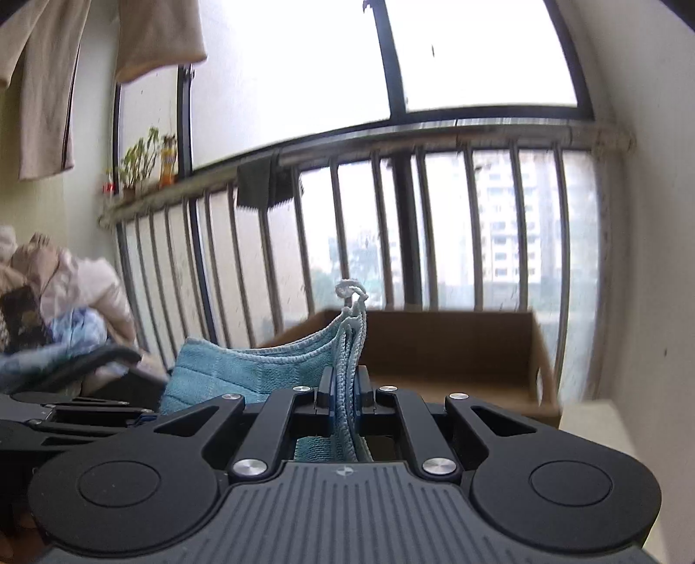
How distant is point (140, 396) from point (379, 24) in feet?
3.762

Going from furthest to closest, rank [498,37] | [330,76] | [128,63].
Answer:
[330,76] → [498,37] → [128,63]

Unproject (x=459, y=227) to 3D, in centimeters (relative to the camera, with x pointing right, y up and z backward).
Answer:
(30.3, 18.2, -80.8)

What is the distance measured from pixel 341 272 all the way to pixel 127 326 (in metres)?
0.585

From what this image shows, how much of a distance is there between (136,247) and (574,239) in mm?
1635

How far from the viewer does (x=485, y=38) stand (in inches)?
24.89

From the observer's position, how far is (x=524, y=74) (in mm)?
623

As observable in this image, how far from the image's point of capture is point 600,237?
0.670m

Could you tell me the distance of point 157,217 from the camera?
44.54 inches

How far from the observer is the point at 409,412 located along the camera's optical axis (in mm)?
80

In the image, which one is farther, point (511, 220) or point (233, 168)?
point (233, 168)

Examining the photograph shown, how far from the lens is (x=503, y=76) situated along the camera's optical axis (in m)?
0.649

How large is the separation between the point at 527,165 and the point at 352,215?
515mm

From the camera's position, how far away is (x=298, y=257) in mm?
945

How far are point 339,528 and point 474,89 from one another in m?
0.948

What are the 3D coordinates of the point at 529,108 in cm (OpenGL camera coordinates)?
(46.7, 47.5, -62.0)

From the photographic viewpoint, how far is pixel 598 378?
0.734 m

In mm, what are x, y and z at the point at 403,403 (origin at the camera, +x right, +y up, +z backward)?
(17, -30, -87)

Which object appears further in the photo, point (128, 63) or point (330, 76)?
point (330, 76)

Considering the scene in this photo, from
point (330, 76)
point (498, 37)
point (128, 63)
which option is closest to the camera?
point (128, 63)

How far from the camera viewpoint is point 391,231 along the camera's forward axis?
88.1 centimetres

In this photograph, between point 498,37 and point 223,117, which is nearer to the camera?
point 498,37

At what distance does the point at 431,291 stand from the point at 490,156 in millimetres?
407
